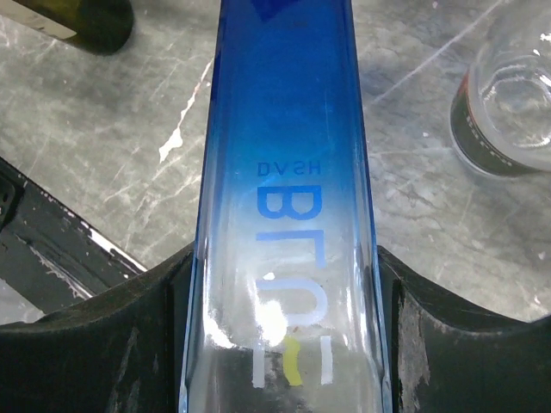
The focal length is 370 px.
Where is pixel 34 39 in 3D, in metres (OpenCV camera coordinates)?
(-0.270, -0.188, 0.439)

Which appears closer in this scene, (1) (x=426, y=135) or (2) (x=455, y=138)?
(2) (x=455, y=138)

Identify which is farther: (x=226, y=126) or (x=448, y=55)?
(x=448, y=55)

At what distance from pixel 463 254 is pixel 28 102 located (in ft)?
1.59

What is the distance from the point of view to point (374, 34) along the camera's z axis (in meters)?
0.32

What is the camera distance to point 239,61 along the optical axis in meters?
0.15

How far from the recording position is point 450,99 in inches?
11.72

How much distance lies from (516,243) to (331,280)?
24.7 centimetres

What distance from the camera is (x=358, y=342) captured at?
105 mm

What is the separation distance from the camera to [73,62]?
0.42m

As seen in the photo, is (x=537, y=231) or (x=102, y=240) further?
(x=102, y=240)

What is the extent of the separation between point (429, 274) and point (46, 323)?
0.960ft

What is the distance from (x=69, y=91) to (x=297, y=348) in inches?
16.86

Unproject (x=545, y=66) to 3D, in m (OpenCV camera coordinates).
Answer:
(0.116, -0.060, 0.150)

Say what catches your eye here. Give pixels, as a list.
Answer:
- clear glass bottle (529,103)

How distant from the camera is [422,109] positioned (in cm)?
30.5

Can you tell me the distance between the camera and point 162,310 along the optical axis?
0.10 meters

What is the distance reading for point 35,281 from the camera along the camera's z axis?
44.2 cm
